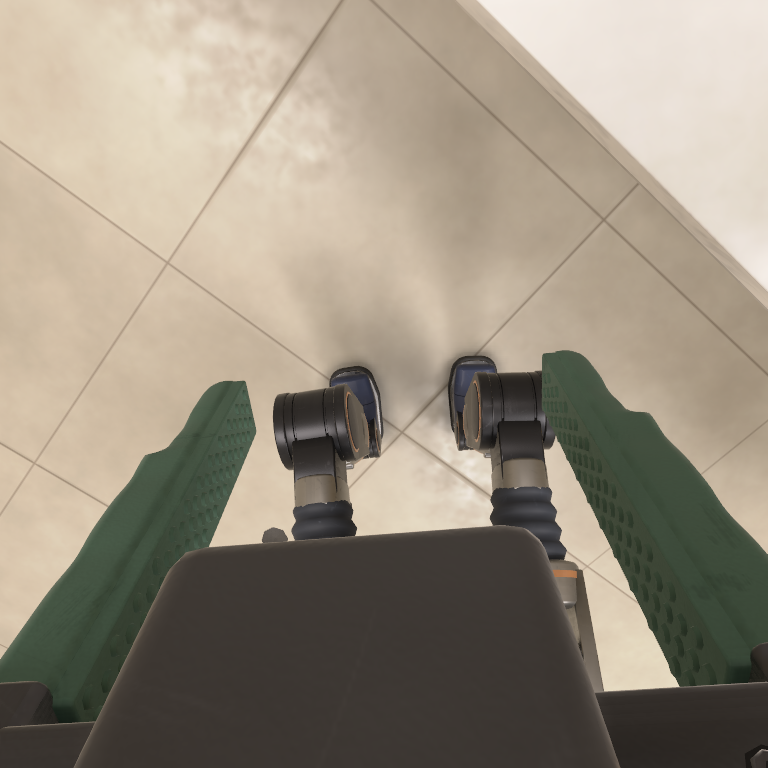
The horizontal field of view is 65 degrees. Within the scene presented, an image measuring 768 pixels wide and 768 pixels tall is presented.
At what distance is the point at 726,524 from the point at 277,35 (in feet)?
3.73

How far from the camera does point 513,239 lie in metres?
1.16

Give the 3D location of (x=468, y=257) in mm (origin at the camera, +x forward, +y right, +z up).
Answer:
(1177, 165, 247)

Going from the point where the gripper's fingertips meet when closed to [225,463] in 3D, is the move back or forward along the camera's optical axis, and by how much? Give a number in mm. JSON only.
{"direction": "back", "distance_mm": 25}

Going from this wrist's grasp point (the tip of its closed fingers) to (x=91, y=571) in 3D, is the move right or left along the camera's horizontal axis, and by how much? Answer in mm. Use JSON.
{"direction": "left", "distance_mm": 51}

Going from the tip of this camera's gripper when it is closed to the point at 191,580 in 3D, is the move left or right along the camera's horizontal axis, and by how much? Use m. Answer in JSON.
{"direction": "left", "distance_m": 0.018}

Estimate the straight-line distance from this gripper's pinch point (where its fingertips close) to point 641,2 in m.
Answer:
0.34

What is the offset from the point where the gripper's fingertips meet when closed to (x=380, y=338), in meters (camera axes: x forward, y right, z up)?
(1.082, -0.010, 0.097)

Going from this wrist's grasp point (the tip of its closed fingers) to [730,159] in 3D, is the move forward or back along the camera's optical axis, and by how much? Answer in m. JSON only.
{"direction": "forward", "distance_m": 0.227}

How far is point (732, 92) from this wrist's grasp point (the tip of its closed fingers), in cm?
35.5

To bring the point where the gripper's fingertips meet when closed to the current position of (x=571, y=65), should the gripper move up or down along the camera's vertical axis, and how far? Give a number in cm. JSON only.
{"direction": "up", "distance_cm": 20.0}

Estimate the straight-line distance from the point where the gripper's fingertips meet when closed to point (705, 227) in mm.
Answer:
347

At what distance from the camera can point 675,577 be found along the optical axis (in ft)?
0.28

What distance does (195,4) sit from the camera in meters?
1.01

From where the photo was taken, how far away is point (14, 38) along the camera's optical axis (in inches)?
40.56

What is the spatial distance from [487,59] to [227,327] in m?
0.70

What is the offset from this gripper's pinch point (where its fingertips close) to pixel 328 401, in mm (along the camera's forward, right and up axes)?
(665, -80, -22)

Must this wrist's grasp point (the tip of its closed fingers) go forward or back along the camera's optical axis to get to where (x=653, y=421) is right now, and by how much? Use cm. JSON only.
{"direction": "back", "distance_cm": 4.5}

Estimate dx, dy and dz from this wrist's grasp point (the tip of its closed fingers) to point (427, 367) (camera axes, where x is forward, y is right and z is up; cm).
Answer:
(110.8, 8.9, 3.8)

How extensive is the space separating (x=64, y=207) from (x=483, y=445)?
35.92 inches
